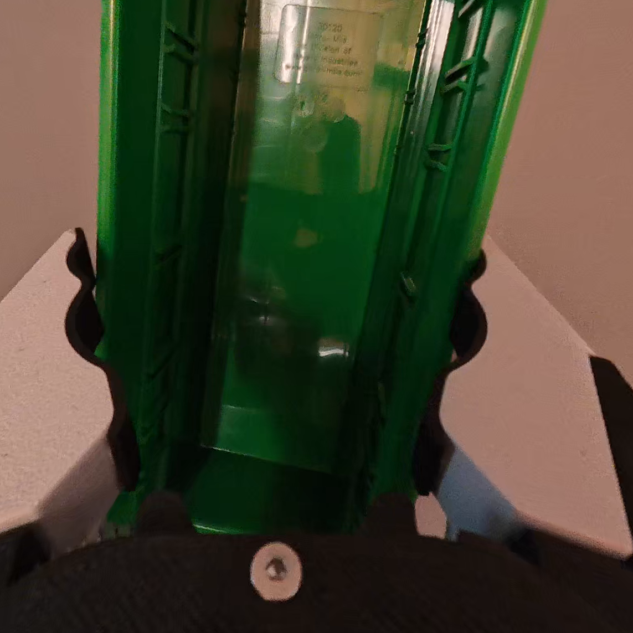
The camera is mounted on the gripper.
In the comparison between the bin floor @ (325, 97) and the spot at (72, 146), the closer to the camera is the bin floor @ (325, 97).
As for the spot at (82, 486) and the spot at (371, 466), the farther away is the spot at (371, 466).
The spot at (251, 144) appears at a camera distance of 0.187 m.
